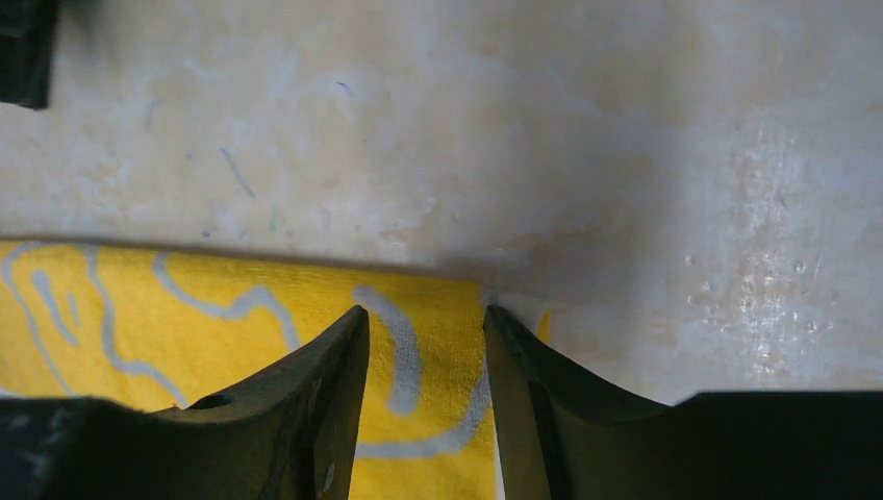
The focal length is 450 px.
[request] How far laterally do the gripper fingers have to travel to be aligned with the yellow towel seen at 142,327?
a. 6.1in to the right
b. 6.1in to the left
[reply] b. 6.1in to the left
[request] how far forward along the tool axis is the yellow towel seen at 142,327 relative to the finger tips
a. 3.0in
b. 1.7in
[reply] b. 1.7in
